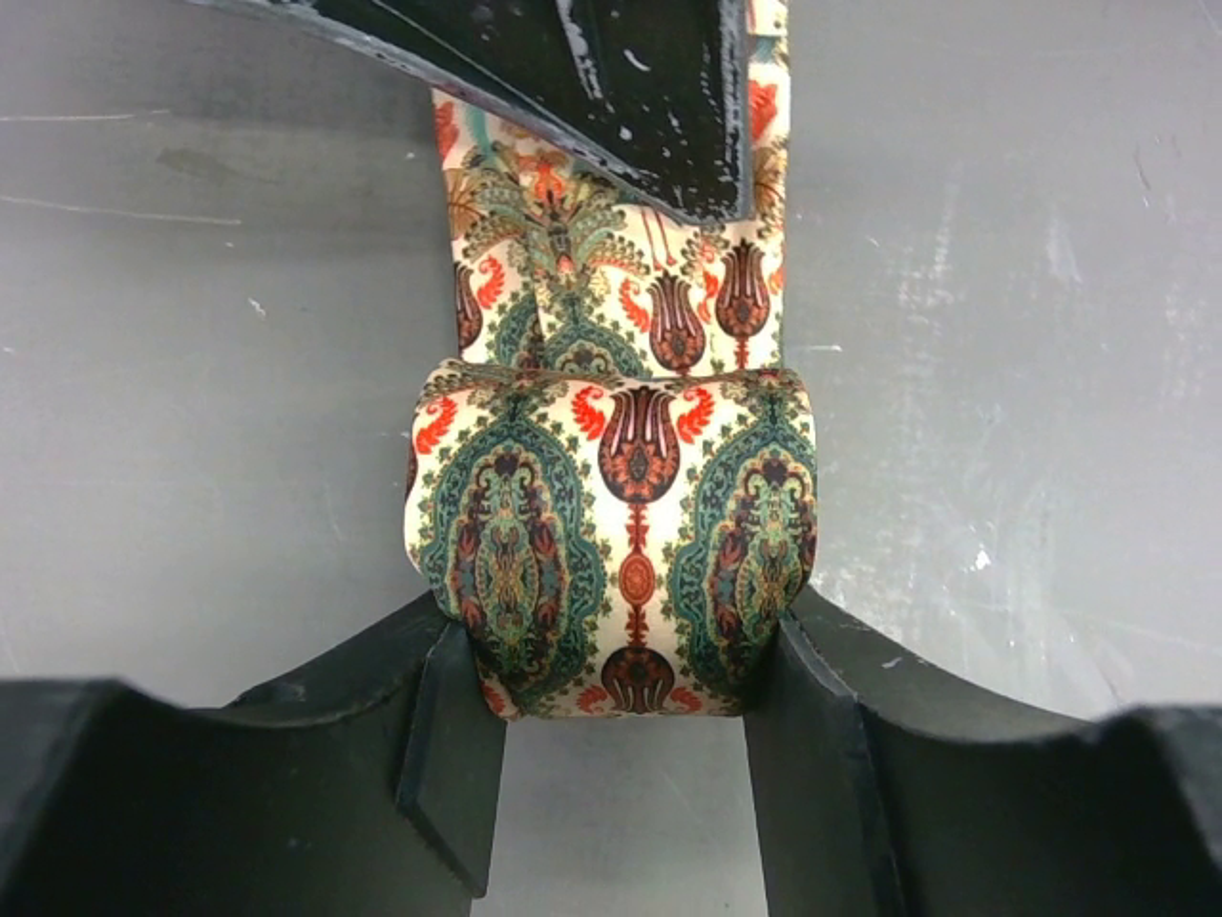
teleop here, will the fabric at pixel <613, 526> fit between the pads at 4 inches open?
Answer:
Yes
